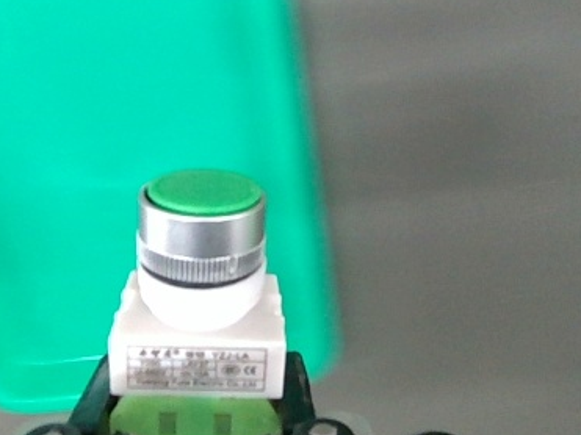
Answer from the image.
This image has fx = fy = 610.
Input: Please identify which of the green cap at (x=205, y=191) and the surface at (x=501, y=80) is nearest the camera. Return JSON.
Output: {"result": "green cap at (x=205, y=191)"}
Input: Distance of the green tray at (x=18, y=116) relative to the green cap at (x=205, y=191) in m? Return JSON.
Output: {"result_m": 0.291}
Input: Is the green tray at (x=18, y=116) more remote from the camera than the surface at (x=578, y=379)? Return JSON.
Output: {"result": false}
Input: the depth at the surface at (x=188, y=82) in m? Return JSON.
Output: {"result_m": 0.366}
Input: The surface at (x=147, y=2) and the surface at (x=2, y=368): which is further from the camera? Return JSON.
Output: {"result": "surface at (x=2, y=368)"}
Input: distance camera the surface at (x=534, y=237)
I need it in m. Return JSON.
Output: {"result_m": 0.424}
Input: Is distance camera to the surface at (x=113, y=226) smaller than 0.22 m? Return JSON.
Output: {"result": false}
